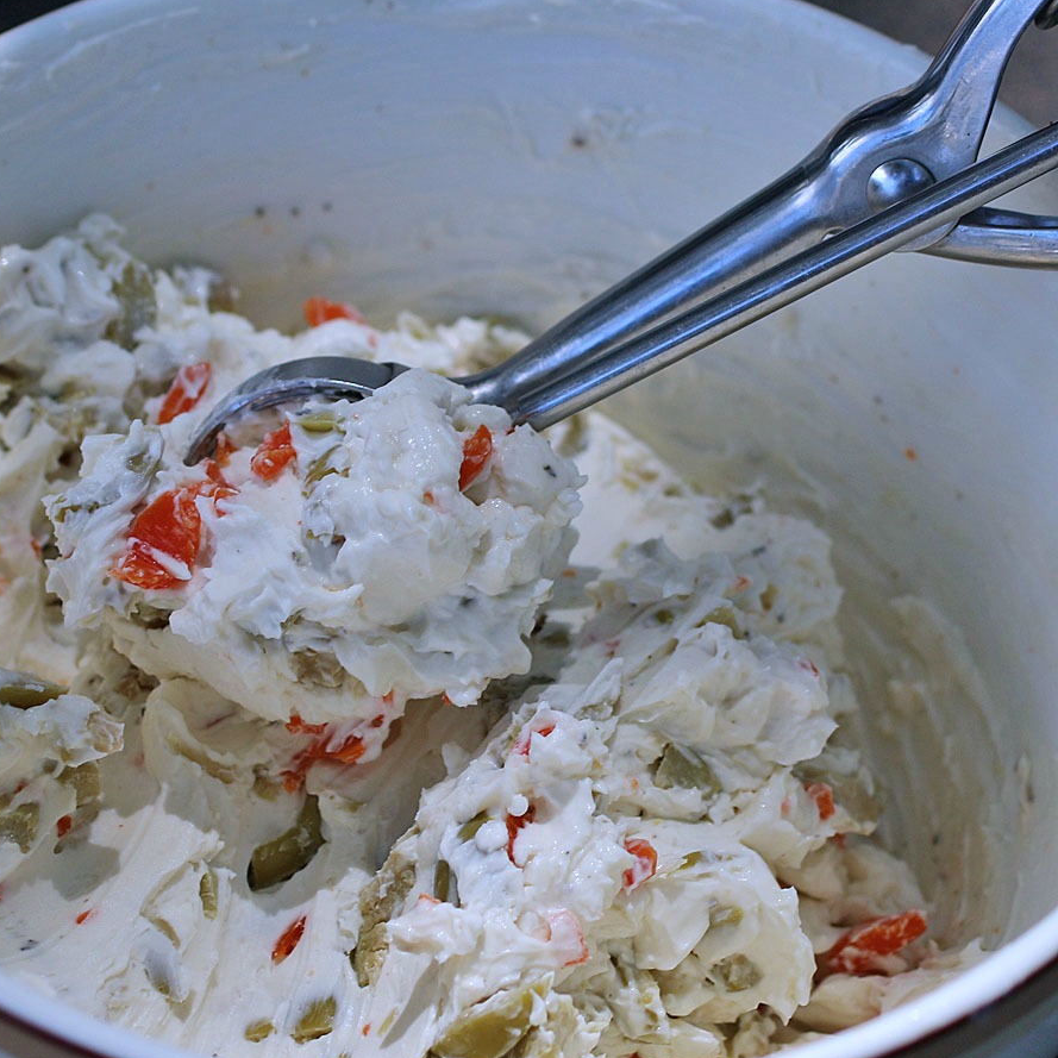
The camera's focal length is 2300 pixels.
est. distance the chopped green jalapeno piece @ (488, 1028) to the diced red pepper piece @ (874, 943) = 2.2 in
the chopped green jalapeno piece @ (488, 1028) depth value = 9.4 in
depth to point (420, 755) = 10.9 in
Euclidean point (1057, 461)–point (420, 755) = 3.3 in
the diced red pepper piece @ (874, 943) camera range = 10.6 in
